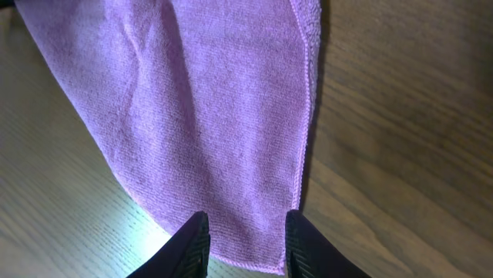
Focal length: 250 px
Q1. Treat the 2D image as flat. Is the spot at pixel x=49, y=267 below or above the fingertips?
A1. below

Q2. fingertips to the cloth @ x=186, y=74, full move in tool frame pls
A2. left: 0.047 m, up: 0.034 m, forward: 0.131 m

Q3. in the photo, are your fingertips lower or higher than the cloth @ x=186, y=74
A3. lower

